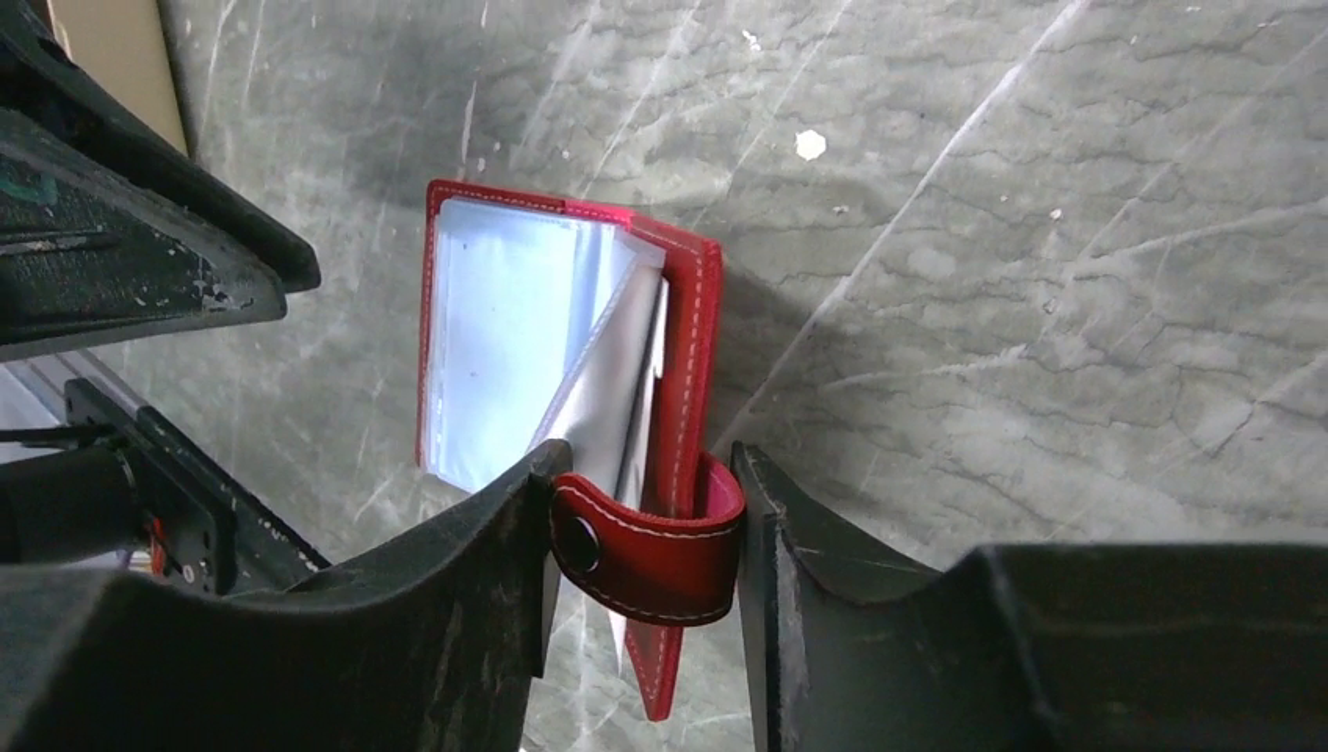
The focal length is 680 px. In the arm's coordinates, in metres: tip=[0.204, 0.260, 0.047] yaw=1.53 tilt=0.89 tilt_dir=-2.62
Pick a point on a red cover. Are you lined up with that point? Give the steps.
Red cover: at (656, 571)
Going straight down, the gripper lands at: (667, 451)
Gap right in the image ~ 0.020 m
Gap up in the image ~ -0.011 m
Image right, in the arm's axes = (cos(yaw), sin(yaw)) = (cos(1.53), sin(1.53)) = (0.041, 0.999)
Image up, in the arm's axes = (-sin(yaw), cos(yaw)) = (-0.999, 0.041)
Move = gap right * image right + gap up * image up = 0.020 * (0.041, 0.999) + (-0.011) * (-0.999, 0.041) = (0.012, 0.020) m
Target = tip + move = (0.204, 0.260) + (0.012, 0.020) = (0.216, 0.280) m
Distance to move = sqrt(0.012**2 + 0.020**2) = 0.023 m
Lined up (within 0.02 m)? 0.023 >= 0.02, so no
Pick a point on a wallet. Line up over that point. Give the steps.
Wallet: at (569, 312)
Going straight down, the gripper lands at: (667, 451)
Gap right in the image ~ -0.047 m
Gap up in the image ~ 0.028 m
Image right, in the arm's axes = (cos(yaw), sin(yaw)) = (cos(1.53), sin(1.53)) = (0.041, 0.999)
Image up, in the arm's axes = (-sin(yaw), cos(yaw)) = (-0.999, 0.041)
Move = gap right * image right + gap up * image up = -0.047 * (0.041, 0.999) + 0.028 * (-0.999, 0.041) = (-0.030, -0.046) m
Target = tip + move = (0.204, 0.260) + (-0.030, -0.046) = (0.174, 0.214) m
Distance to move = sqrt((-0.030)**2 + (-0.046)**2) = 0.055 m
Lined up before the move (within 0.02 m)? 0.055 >= 0.02, so no
